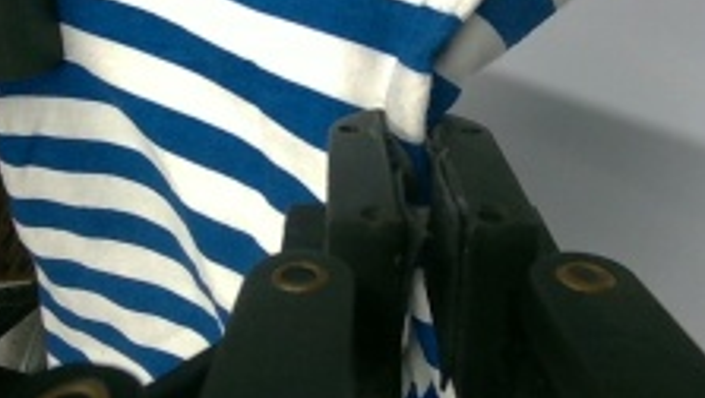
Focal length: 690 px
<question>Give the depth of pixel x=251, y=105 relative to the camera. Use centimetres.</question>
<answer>12.0 cm.</answer>
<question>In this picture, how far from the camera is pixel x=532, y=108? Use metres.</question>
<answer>0.256 m.</answer>
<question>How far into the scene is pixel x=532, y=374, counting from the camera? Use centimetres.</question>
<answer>7.3 cm.</answer>
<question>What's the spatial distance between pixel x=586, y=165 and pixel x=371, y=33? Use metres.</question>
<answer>0.168 m.</answer>
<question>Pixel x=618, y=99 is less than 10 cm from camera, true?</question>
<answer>No.</answer>
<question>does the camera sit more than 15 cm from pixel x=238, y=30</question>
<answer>No.</answer>
